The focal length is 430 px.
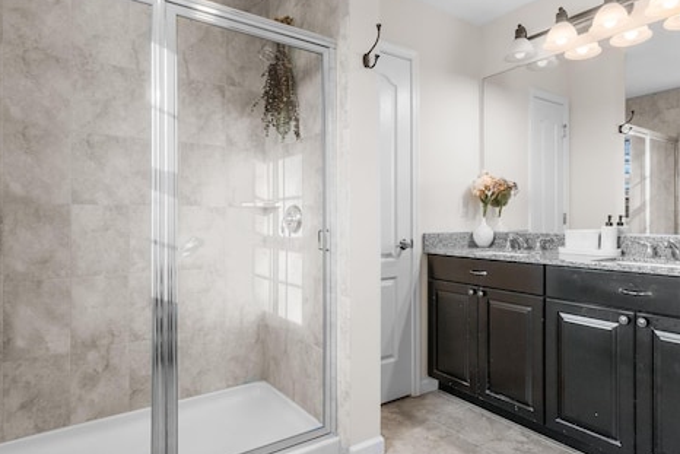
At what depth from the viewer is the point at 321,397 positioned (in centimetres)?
218

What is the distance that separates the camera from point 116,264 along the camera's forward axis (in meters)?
2.07

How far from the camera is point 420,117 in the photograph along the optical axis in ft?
9.58

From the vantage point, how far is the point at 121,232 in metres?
2.04

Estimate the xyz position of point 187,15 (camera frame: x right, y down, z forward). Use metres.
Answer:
(-0.64, -0.90, 1.81)

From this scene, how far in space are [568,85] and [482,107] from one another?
0.64 metres

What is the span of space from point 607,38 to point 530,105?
58cm

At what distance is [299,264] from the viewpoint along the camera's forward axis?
7.16 ft

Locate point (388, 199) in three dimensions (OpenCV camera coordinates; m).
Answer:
(0.32, -0.18, 2.79)

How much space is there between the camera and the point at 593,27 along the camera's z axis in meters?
2.45

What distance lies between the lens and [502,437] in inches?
90.5

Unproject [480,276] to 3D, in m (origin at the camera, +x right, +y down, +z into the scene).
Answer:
(0.84, 0.30, 2.52)

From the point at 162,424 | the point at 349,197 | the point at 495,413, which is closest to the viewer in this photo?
the point at 162,424

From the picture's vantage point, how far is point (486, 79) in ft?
10.4

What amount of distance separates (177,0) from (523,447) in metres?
2.66

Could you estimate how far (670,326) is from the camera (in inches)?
67.7

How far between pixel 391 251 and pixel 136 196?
5.12ft

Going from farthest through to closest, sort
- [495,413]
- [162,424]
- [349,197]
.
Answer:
[495,413] → [349,197] → [162,424]

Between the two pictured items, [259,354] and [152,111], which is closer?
[152,111]

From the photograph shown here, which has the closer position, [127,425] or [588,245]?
[127,425]

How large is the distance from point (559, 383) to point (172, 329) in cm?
187

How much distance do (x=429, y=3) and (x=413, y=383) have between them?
2627mm
